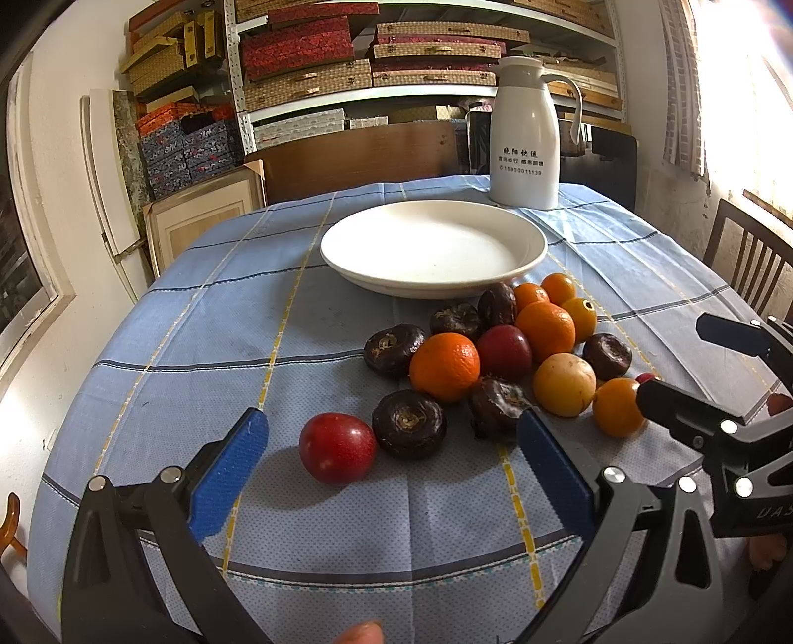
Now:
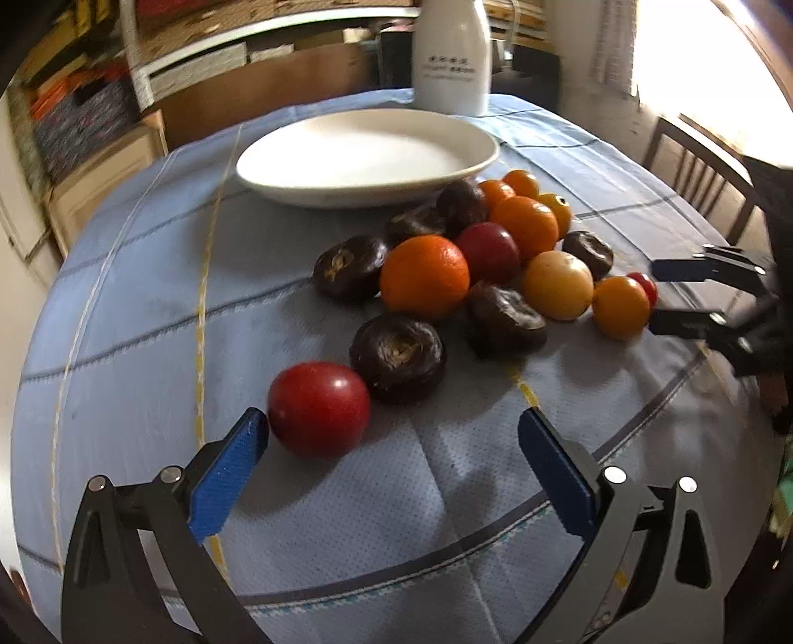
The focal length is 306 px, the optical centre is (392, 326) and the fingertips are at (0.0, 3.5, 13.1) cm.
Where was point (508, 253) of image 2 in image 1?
[519, 354]
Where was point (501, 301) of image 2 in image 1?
[495, 393]
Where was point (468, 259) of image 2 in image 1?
[481, 356]
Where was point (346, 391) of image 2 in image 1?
[357, 438]
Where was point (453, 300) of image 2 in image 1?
[460, 388]
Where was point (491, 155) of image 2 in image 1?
[538, 258]
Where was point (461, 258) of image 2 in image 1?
[473, 355]
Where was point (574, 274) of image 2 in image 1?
[574, 376]
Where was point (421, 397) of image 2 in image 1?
[419, 458]
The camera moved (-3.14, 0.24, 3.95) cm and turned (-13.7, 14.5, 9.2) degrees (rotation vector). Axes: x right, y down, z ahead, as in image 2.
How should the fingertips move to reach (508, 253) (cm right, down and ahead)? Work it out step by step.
In image 1: (519, 354)
Lens distortion: small
Corrected for the turn = (519, 354) rotated by (13.7, -14.5, -9.2) degrees = (433, 267)
Disparity in x = 433 − 508 = -75 px
Pixels from centre = 433 − 392 = 41 px
Depth = (focal length × move right − pixels from centre × move ahead) / disparity = (306 × (-3.14) − 41 × 3.95) / (-75) = (-960.84 − 161.95) / (-75) = -1122.79 / (-75) = 15.0 cm
Right of the camera ≈ 6.1 cm
Down from the camera ≈ -3.8 cm
From the fingertips = (right, down, depth) − fingertips = (6.1, -3.8, 15.0) − (0.0, 3.5, 13.1) = (6.1, -7.3, 1.9) cm
Would closing now pinch that exact spot? no
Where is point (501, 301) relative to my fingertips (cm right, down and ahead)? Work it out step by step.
In image 1: (495, 393)
Lens distortion: small
Corrected for the turn = (495, 393) rotated by (13.7, -14.5, -9.2) degrees = (416, 307)
Disparity in x = 416 − 501 = -85 px
Pixels from centre = 416 − 392 = 24 px
Depth = (focal length × move right − pixels from centre × move ahead) / disparity = (306 × (-3.14) − 24 × 3.95) / (-85) = (-960.84 − 94.8) / (-85) = -1055.64 / (-85) = 12.4 cm
Right of the camera ≈ 4.7 cm
Down from the camera ≈ -1.1 cm
From the fingertips = (right, down, depth) − fingertips = (4.7, -1.1, 12.4) − (0.0, 3.5, 13.1) = (4.7, -4.6, -0.7) cm
Would closing now pinch that exact spot? no
